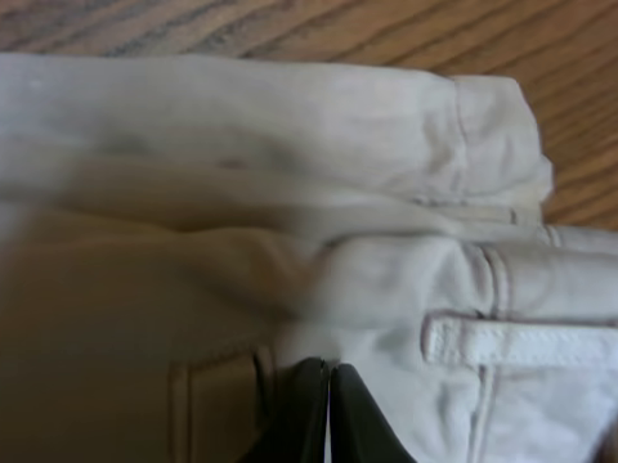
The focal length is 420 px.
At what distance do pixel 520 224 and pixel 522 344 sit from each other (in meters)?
0.04

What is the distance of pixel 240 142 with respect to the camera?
0.406 feet

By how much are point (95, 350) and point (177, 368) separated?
0.81 inches

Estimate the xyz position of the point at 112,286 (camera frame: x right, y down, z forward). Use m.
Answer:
(-0.050, 0.014, 0.110)

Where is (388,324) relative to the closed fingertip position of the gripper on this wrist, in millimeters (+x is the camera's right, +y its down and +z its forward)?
(19, -6, 29)

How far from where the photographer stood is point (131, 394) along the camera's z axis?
11.1cm

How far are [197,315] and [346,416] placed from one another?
0.196 feet

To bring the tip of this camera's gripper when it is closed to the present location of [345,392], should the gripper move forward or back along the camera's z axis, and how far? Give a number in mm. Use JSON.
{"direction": "back", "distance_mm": 20}

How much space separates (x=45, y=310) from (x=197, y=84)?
0.07 meters

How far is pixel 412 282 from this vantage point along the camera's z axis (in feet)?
0.41

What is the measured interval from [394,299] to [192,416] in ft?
0.21

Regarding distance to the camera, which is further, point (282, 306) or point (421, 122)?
point (421, 122)

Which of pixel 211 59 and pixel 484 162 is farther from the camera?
pixel 484 162

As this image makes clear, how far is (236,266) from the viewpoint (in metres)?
0.12

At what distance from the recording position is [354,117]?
13.3 cm

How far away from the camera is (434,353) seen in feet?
0.42

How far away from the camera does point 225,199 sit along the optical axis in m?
0.12

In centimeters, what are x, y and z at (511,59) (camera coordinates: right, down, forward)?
(7.7, -6.5, 15.4)

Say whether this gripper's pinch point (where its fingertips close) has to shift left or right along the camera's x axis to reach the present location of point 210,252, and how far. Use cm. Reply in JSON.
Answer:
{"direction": "left", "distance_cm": 3.1}

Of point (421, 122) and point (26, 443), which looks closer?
point (26, 443)

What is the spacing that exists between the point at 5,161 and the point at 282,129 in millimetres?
71

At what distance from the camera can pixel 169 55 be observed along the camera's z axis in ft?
0.39

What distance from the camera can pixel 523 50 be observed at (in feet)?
0.51

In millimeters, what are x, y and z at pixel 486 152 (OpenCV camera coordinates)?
(63, -28, 145)

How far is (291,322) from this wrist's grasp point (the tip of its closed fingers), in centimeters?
2.7
